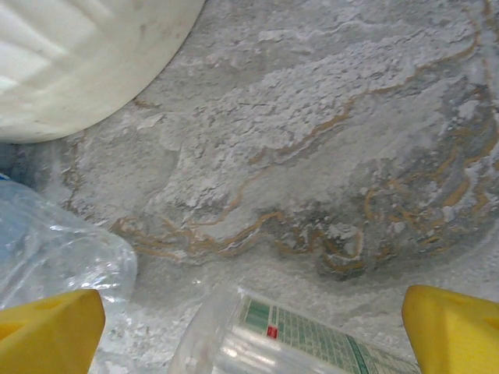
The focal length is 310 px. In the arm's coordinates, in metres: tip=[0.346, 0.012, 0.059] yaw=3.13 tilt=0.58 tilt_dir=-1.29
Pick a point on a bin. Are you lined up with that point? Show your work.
Bin: pixel (70, 54)
Where the gripper would land: (272, 276)
Offset right in the image ≈ -0.062 m
Offset up in the image ≈ 0.084 m
Image right, in the arm's axes = (cos(yaw), sin(yaw)) = (cos(3.13), sin(3.13)) = (-1.000, 0.012)
Image up, in the arm's axes = (-sin(yaw), cos(yaw)) = (-0.012, -1.000)
Move = offset right · image right + offset up · image up = -0.062 · (-1.000, 0.012) + 0.084 · (-0.012, -1.000) = (0.061, -0.085) m
New position = tip + move = (0.346, 0.012) + (0.061, -0.085) = (0.407, -0.073) m
Length of the move = √(0.061² + (-0.085)²) = 0.105 m
Lined up (within 0.02 m)? 0.105 ≥ 0.02, so no
